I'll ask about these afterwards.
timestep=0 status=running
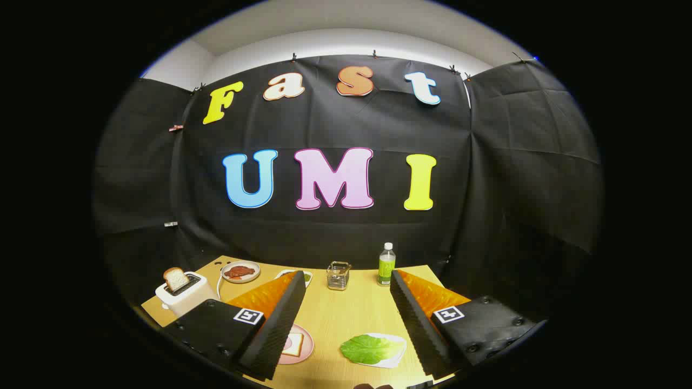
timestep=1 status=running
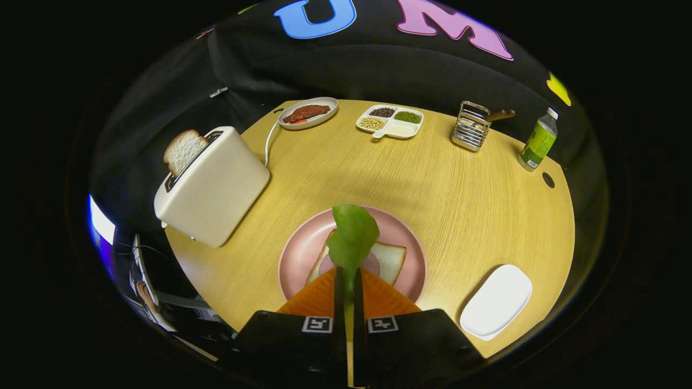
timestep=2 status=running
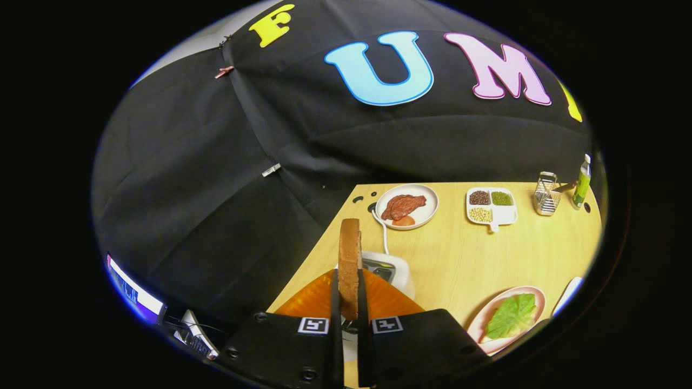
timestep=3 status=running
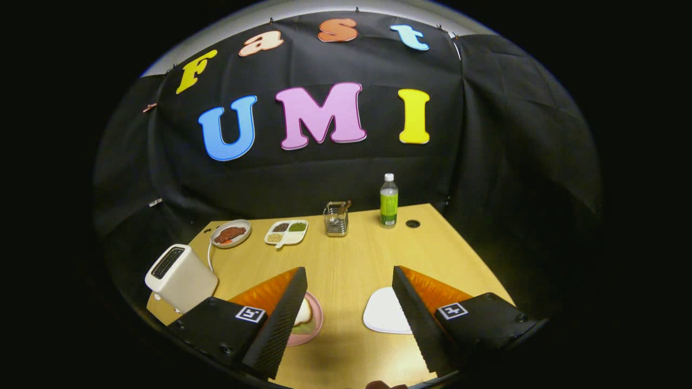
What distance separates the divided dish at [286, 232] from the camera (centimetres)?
It's about 62.4 centimeters away.
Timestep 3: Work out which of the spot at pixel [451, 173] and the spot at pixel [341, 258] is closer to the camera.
The spot at pixel [341, 258] is closer to the camera.
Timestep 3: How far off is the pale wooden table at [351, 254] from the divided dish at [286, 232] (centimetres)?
Around 27.2 centimeters.
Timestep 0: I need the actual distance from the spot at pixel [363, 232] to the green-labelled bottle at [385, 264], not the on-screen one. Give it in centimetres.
roughly 25.5 centimeters
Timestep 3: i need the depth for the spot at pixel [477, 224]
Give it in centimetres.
The camera is 78.3 centimeters from the spot at pixel [477, 224].
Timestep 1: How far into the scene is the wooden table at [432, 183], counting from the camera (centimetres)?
The wooden table at [432, 183] sits about 28.9 centimeters away.
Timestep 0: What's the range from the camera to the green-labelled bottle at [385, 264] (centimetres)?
Its depth is about 59.7 centimeters.
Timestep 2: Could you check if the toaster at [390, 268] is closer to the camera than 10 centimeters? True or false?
False.
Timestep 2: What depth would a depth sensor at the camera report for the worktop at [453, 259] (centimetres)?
Its depth is about 34.8 centimeters.
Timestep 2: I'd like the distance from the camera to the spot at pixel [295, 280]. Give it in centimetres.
That's 45.3 centimeters.
